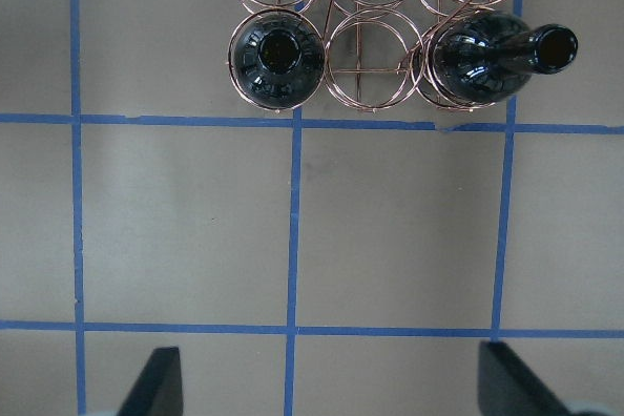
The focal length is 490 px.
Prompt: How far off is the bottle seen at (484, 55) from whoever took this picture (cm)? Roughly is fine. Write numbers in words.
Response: Thirty-five centimetres

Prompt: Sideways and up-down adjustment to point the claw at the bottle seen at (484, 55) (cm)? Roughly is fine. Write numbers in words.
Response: Thirteen centimetres to the right, then thirteen centimetres up

